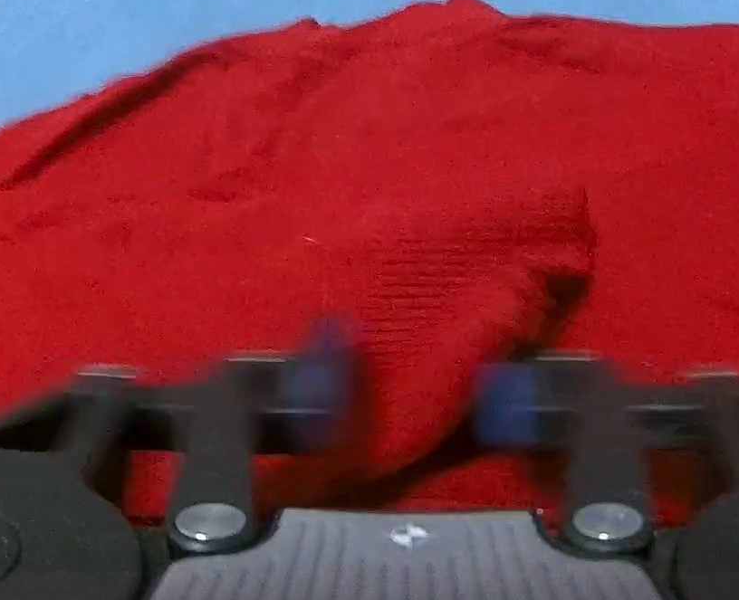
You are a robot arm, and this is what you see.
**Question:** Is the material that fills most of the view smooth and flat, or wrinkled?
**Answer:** Wrinkled and partly folded

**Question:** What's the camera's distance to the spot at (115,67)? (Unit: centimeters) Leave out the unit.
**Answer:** 34.2

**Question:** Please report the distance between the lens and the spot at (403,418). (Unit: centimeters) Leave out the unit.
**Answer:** 13.0

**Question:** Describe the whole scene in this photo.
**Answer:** A large piece of red fabric, with a folded part that looks ribbed, fills most of the view. A plain light blue area shows along the top. At the bottom is a dark grey gripper with two blurry, blue-tipped fingers reaching over the fabric.

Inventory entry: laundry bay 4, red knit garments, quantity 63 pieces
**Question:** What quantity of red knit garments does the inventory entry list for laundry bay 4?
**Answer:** The entry lists 63 pieces.

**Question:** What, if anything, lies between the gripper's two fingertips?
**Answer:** Red fabric, not clearly gripped

